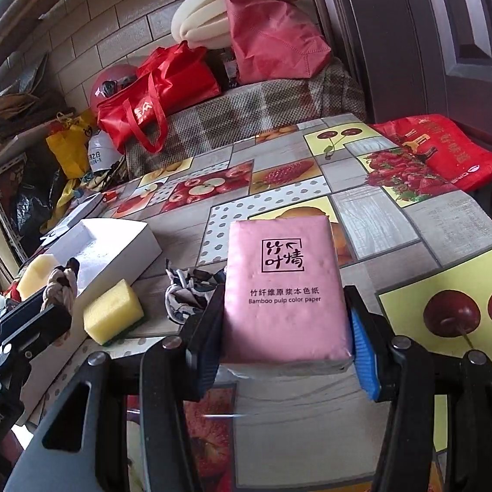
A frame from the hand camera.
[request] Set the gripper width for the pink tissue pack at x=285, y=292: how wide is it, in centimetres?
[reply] Best guess: 4.8 centimetres.
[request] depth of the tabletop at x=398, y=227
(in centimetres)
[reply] Depth: 22.4 centimetres.
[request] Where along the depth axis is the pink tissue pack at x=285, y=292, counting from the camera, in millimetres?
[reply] 101 millimetres, roughly.
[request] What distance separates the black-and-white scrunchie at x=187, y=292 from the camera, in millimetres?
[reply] It's about 180 millimetres away.
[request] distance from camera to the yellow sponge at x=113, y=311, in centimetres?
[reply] Roughly 18.9 centimetres.
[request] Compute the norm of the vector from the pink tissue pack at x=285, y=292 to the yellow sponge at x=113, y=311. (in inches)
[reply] Estimated: 7.1 inches.
